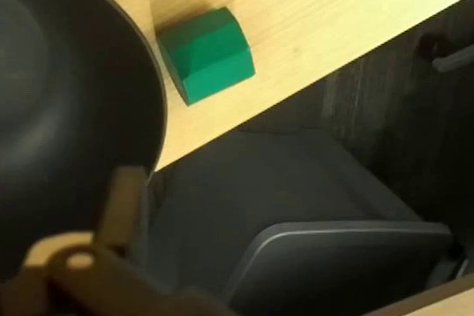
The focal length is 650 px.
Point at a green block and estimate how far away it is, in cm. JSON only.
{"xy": [207, 55], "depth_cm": 31.3}
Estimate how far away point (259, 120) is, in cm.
166.3
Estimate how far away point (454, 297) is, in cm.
116.5
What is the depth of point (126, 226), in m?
0.124
